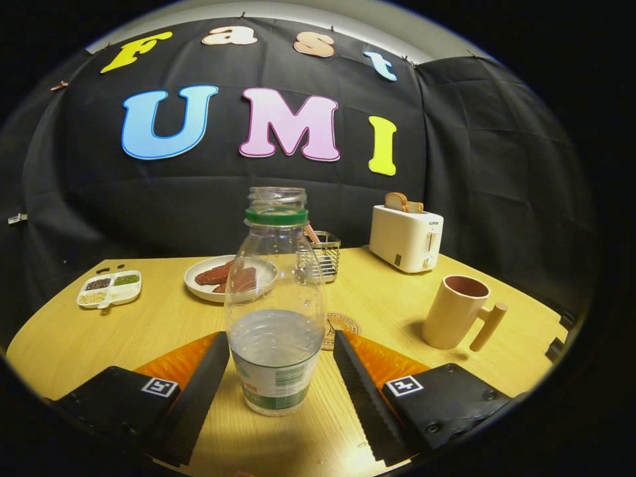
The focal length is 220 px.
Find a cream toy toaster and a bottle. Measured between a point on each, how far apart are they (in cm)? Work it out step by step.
Cream toy toaster: pixel (405, 239), depth ≈ 45.8 cm
Bottle: pixel (275, 282), depth ≈ 9.8 cm
Difference in the image plane ≈ 28.8 cm
Depth difference = 45.8 - 9.8 = 36.0 cm
Total distance = sqrt(difference in the image plane^2 + depth difference^2) = sqrt(28.8^2 + 36.0^2) = 46.1 cm
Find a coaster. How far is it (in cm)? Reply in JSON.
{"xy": [340, 323], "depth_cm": 28.1}
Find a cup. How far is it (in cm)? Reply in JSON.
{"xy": [458, 309], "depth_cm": 18.6}
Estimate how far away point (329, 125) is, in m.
0.636
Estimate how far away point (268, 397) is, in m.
0.116
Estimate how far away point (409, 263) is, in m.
0.455
